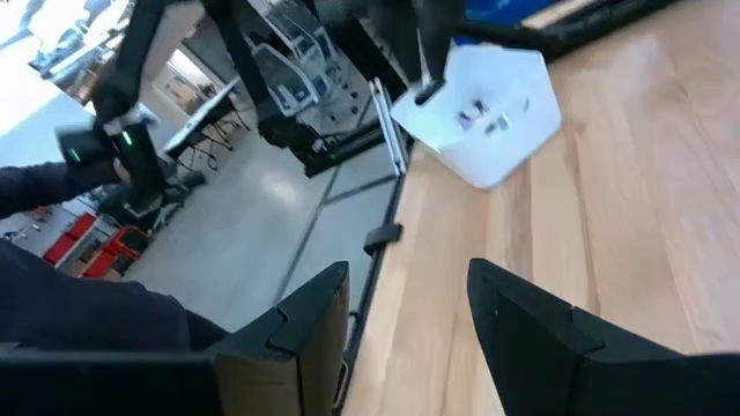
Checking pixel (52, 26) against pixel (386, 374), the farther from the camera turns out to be pixel (52, 26).
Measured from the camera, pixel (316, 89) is 3.40 m away.
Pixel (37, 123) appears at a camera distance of 3.87 m.
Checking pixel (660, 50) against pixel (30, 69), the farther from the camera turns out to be pixel (30, 69).
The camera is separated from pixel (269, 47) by 3.16 m.
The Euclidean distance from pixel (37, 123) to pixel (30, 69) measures 0.56 m.
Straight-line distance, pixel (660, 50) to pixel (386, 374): 0.43 m.
